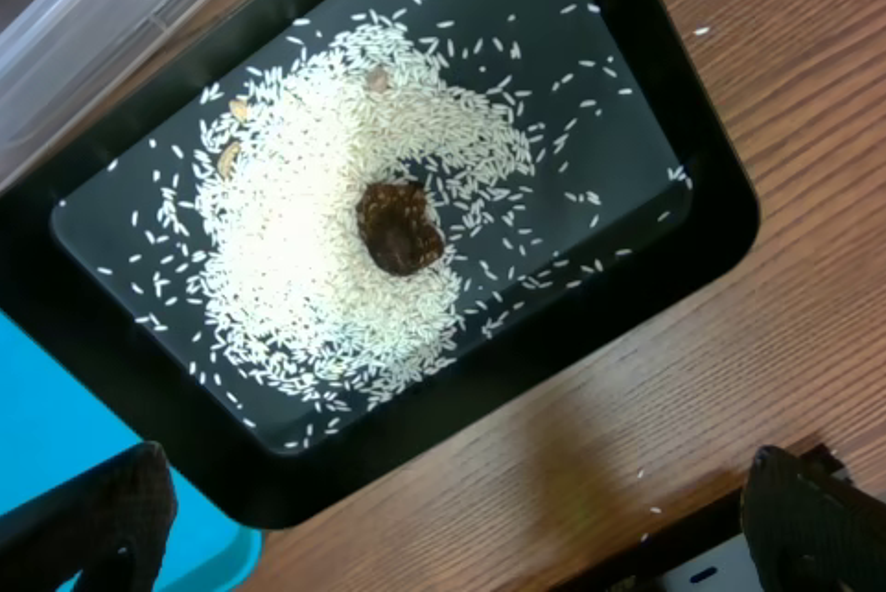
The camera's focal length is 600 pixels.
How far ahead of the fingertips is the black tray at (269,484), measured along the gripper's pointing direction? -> That'd be 15.4 cm.
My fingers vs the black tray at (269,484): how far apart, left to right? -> 9.5 cm left, approximately.
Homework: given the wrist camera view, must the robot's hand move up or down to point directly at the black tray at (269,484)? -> Move down in the image.
